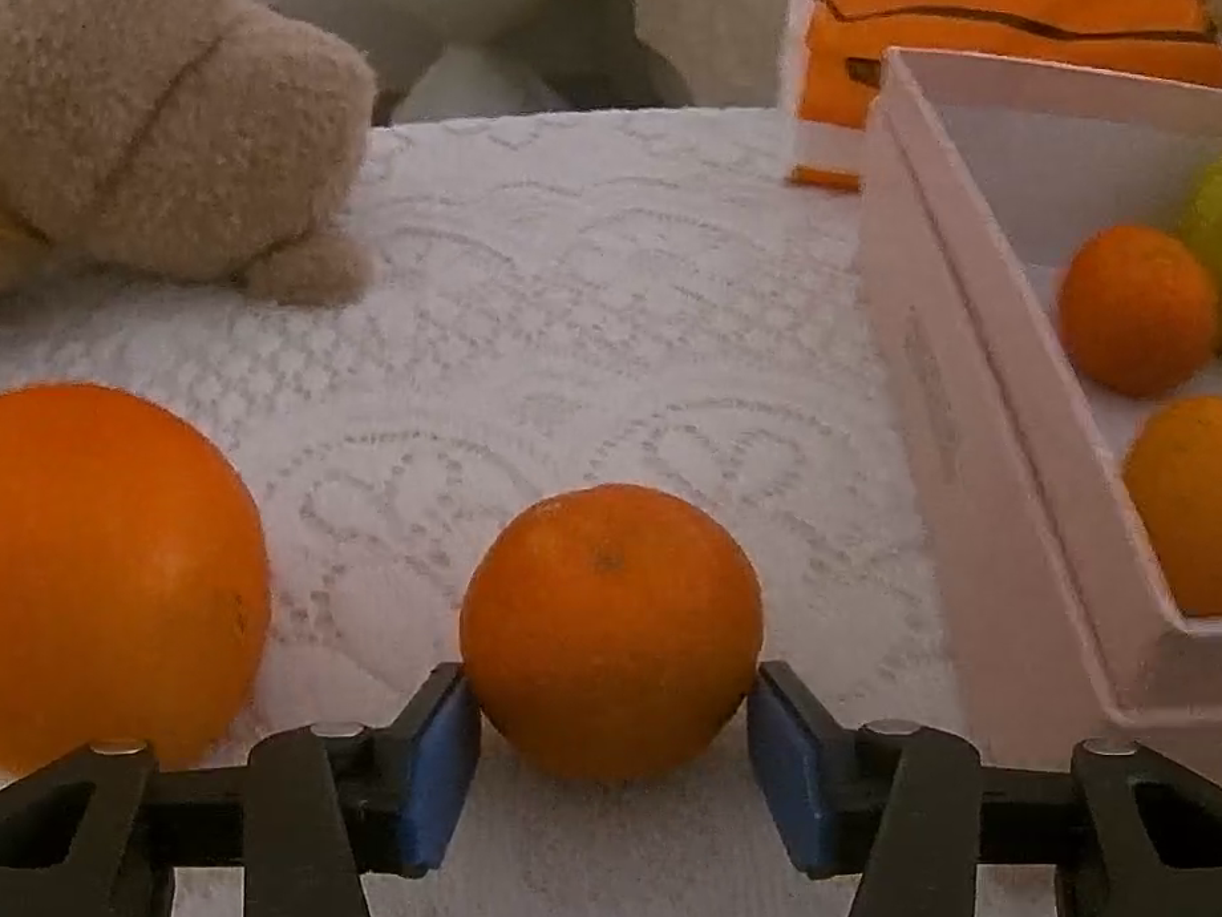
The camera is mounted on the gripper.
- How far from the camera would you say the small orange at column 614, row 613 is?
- Around 12.9 centimetres
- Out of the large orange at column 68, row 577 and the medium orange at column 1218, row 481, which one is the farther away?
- The medium orange
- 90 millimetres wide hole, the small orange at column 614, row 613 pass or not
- Yes
